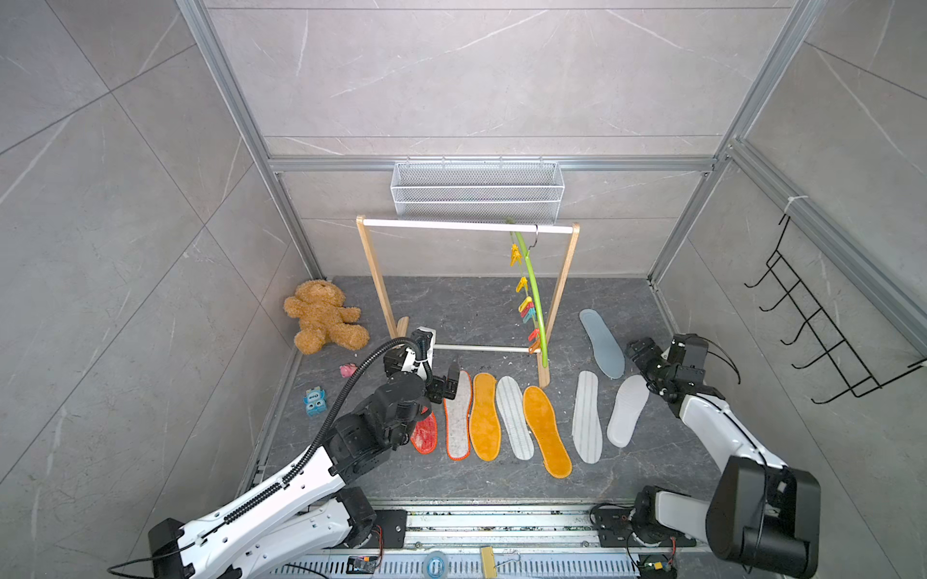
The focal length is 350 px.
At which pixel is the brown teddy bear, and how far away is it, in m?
(319, 308), 1.035 m
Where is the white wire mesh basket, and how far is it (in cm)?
(514, 199), 95.5 cm
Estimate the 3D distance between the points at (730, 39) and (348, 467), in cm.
109.5
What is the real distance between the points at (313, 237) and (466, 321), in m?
0.563
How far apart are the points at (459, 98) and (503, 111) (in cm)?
11.0
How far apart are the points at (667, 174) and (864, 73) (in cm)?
38.9
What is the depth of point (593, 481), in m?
0.818
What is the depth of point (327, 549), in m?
0.722
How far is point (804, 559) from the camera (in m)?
0.404
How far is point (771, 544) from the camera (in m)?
0.412
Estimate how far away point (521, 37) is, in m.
0.730
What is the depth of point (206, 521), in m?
0.427
